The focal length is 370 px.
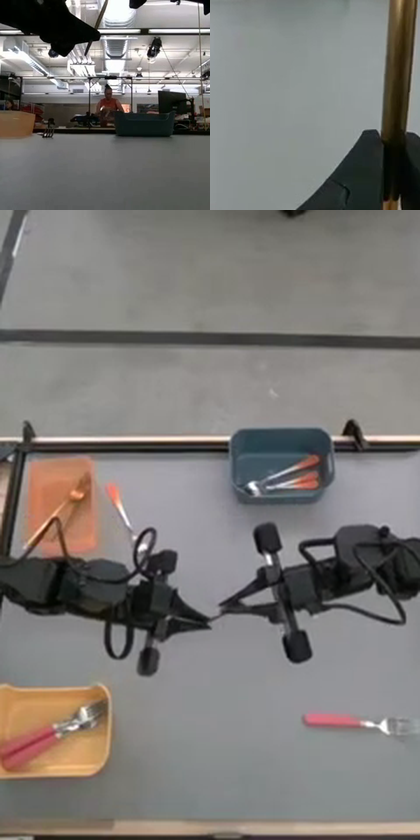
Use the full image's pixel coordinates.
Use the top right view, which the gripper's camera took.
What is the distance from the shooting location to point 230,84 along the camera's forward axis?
16.28 inches

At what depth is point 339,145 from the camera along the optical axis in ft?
1.115

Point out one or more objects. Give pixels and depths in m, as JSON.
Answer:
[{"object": "gold fork", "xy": [397, 9], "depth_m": 0.086}]

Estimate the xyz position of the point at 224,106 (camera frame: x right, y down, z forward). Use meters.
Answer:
(-0.090, 0.001, 0.390)

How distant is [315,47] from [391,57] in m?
0.368

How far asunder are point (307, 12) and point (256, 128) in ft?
0.703

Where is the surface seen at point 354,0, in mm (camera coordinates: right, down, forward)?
(58, -151, 527)

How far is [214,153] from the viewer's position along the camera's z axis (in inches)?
13.61

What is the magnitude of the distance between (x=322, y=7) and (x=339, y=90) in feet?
0.576

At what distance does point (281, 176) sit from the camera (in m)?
0.321

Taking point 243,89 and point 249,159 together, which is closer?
point 249,159

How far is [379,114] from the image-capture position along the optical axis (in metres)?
0.364

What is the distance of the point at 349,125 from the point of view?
35.7 centimetres

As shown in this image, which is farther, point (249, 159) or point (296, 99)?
point (296, 99)

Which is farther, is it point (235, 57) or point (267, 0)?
point (267, 0)

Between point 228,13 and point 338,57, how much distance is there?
185 millimetres

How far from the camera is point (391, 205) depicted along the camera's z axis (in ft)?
0.311

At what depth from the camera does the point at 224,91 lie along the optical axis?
40.6 cm
